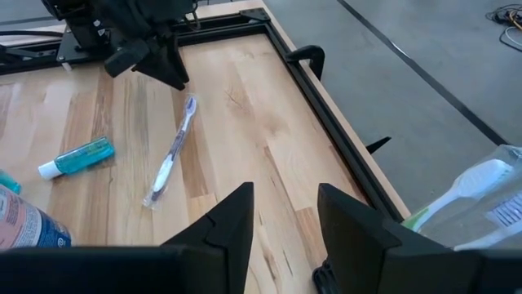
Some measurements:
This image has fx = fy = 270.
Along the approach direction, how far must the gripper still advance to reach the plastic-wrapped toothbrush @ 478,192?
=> 42 mm
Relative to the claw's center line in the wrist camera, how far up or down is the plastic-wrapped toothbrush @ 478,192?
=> down by 24 mm
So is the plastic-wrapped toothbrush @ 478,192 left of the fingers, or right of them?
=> right
